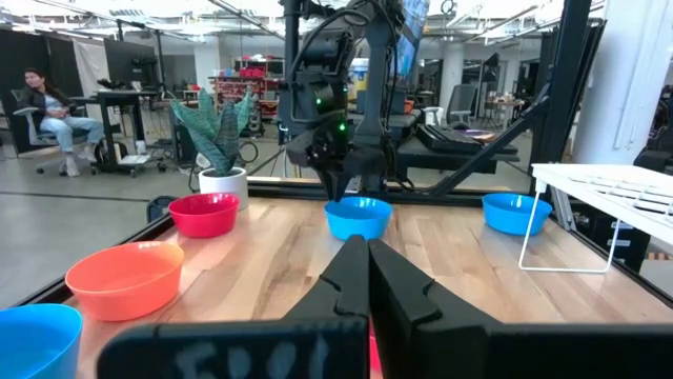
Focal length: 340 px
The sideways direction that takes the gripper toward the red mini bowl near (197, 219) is left.
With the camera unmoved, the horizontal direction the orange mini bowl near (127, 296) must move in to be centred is right.
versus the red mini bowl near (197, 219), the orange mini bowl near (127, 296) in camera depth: closer
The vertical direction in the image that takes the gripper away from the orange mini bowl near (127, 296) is up.
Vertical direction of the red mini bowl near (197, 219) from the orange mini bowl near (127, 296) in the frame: up
